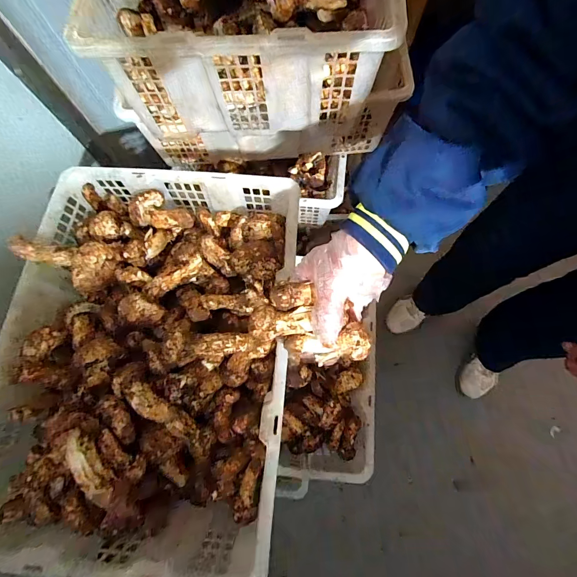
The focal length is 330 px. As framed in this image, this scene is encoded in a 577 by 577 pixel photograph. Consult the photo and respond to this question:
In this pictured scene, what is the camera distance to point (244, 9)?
1.359 ft

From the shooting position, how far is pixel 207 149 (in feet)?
2.031

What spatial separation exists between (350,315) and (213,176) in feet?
0.937

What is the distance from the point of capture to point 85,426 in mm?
362

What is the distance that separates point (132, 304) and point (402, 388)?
837 millimetres

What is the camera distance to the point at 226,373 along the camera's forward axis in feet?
1.400

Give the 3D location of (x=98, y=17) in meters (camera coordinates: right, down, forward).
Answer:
(-0.205, -0.293, 0.341)

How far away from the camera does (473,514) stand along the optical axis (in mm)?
1476

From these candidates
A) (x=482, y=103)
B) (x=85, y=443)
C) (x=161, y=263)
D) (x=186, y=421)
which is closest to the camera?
(x=482, y=103)

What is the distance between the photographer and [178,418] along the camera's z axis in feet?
1.341

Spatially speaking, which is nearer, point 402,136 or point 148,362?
point 402,136

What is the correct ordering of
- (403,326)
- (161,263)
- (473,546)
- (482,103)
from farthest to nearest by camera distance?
(473,546)
(403,326)
(161,263)
(482,103)

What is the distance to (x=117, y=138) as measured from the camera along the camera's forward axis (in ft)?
2.795

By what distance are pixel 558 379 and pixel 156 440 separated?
3.740 feet

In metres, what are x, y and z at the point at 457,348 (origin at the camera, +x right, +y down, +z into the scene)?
(0.495, 0.172, 0.977)

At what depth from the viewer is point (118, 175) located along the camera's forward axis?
475 millimetres

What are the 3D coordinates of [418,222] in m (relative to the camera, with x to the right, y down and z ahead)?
(0.116, -0.060, 0.292)

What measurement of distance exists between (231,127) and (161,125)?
0.318 ft

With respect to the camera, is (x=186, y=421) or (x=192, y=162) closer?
(x=186, y=421)

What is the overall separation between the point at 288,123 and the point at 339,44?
0.148 metres

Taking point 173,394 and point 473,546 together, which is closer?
point 173,394

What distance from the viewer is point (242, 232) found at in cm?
46.0

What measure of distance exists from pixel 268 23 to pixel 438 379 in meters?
0.954
